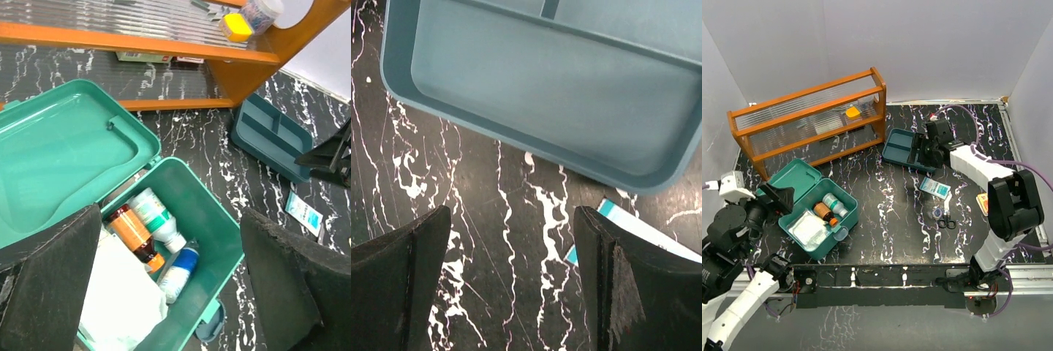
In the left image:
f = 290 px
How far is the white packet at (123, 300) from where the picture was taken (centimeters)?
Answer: 30 centimeters
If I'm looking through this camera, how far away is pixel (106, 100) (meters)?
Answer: 0.39 meters
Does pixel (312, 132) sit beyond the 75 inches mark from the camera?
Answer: no
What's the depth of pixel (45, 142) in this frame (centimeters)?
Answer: 34 centimeters
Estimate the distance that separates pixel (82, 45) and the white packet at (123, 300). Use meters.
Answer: 0.28 meters
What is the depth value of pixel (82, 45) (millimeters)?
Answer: 318 millimeters
